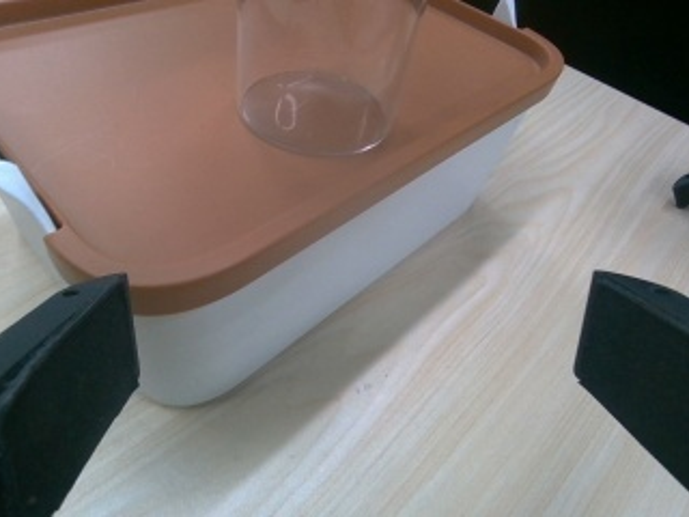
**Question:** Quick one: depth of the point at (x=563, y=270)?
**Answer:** 28.9 cm

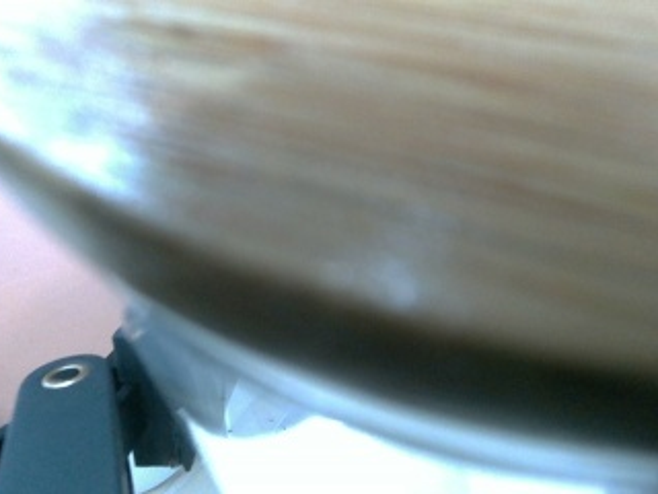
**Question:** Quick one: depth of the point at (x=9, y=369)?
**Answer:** 15.0 cm

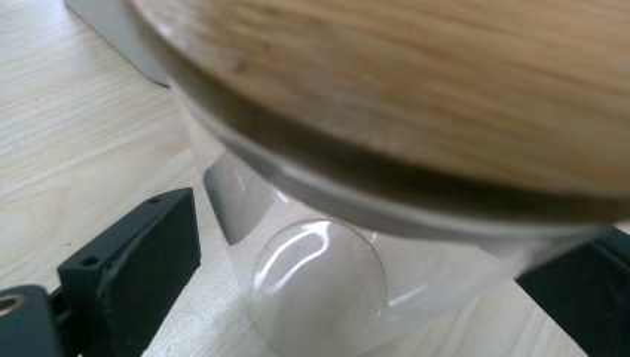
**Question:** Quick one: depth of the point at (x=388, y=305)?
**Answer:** 13.7 cm

